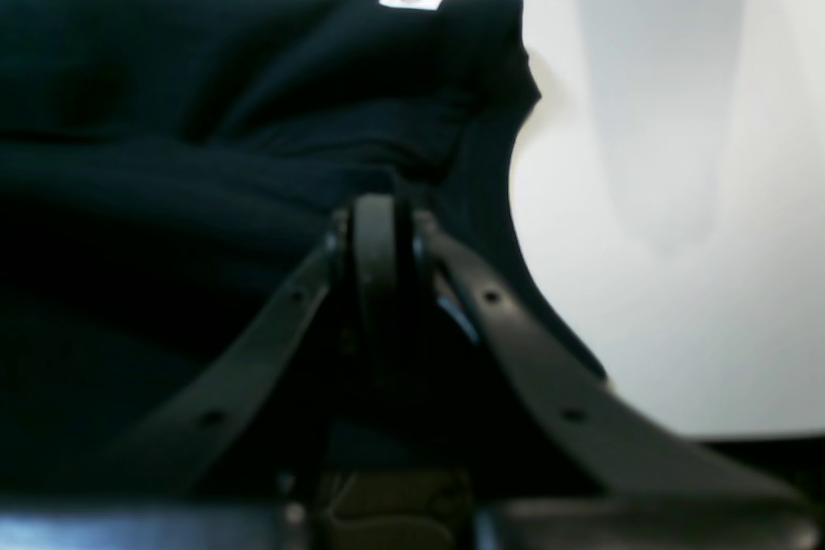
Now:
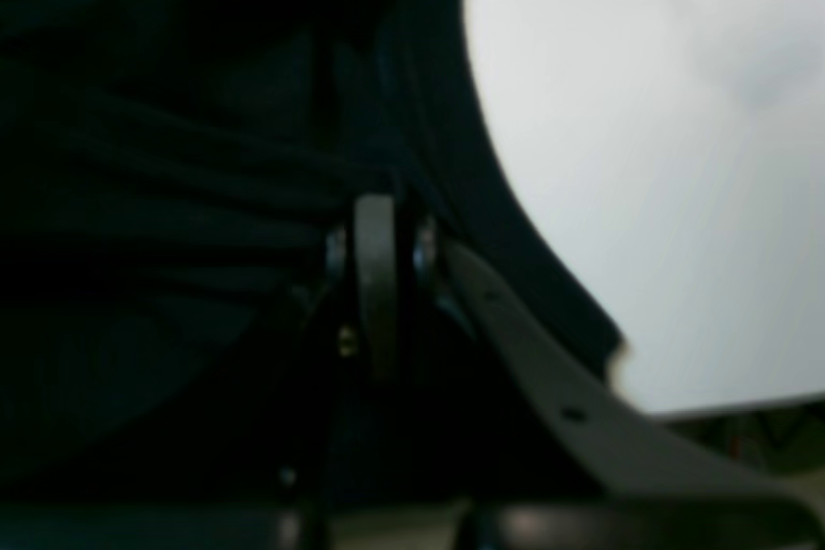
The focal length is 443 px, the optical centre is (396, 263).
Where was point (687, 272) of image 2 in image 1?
[640, 350]
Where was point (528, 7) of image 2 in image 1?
[535, 193]
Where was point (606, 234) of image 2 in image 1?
[586, 323]
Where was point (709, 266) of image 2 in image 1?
[654, 347]
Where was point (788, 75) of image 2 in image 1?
[694, 236]
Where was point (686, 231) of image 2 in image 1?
[637, 325]
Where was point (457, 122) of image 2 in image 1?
[496, 252]
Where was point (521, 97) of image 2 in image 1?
[532, 240]
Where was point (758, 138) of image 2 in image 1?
[679, 272]
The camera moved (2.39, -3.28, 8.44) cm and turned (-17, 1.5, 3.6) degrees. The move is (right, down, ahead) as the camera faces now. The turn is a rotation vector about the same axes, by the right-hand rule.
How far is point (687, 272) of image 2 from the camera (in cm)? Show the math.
In image 1: (640, 350)
Lens distortion: small
Corrected for the turn = (640, 350) rotated by (17, -1.5, -3.6) degrees = (624, 202)
Disparity in y = 202 - 272 = -70 px
Pixels from centre = 202 - 263 = -61 px
Depth = (focal length × move down - pixels from centre × move ahead) / disparity = (443 × (-3.28) - (-61) × 8.44) / (-70) = (-1453.04 - (-514.84)) / (-70) = -938.2 / (-70) = 13.4 cm
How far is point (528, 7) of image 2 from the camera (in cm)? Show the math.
In image 1: (535, 193)
Lens distortion: small
Corrected for the turn = (535, 193) rotated by (17, -1.5, -3.6) degrees = (526, 39)
Disparity in y = 39 - 7 = 32 px
Pixels from centre = 39 - 263 = -224 px
Depth = (focal length × move down - pixels from centre × move ahead) / disparity = (443 × (-3.28) - (-224) × 8.44) / 32 = (-1453.04 - (-1890.56)) / 32 = 437.52 / 32 = 13.7 cm
